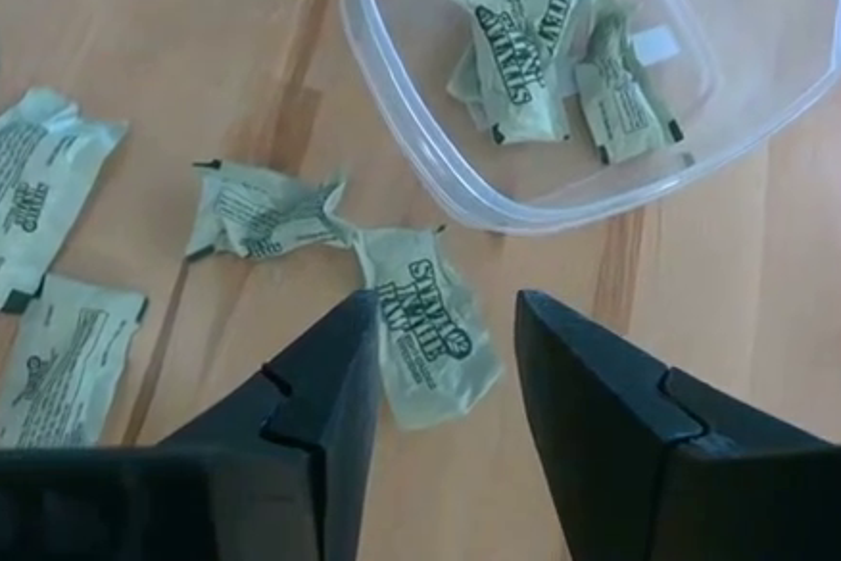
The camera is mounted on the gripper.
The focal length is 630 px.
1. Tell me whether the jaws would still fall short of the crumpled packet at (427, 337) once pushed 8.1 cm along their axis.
no
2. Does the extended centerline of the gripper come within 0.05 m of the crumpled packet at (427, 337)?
yes
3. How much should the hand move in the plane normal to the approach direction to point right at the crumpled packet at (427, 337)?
left by 0.3 cm and down by 3.4 cm
